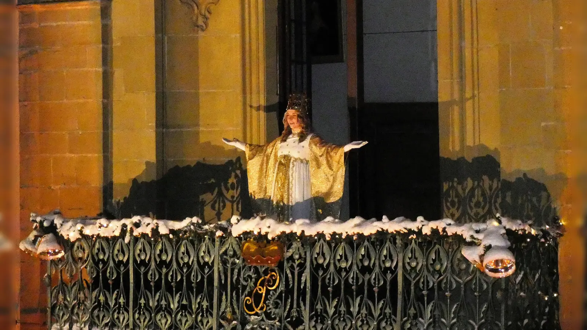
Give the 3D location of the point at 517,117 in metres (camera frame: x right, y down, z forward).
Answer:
(2.42, -0.52, 18.50)

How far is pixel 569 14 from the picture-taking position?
59.7ft

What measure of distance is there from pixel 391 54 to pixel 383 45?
20 centimetres

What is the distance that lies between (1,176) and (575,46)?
13.3ft

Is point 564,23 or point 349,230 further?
point 564,23

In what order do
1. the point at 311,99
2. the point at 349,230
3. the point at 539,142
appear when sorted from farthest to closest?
the point at 311,99 > the point at 539,142 > the point at 349,230

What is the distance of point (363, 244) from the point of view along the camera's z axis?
15156mm

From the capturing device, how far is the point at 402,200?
82.6ft

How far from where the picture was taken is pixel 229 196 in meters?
20.2

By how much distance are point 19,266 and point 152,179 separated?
1.94 metres

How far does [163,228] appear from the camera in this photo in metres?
16.0

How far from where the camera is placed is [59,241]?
1695cm

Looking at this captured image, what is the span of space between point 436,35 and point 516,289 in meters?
11.3

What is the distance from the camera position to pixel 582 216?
8023mm

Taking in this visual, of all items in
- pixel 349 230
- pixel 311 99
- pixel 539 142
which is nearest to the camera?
pixel 349 230

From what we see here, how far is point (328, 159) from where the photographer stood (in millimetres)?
17687

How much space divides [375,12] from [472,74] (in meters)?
7.09

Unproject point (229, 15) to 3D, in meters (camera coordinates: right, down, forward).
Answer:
(-0.77, -1.79, 20.52)

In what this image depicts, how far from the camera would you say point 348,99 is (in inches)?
832

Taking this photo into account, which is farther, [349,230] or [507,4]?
[507,4]

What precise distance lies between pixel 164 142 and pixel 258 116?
116 cm

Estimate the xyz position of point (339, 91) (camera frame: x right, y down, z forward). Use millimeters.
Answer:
(690, -1108, 25625)

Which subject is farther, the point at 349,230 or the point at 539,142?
the point at 539,142
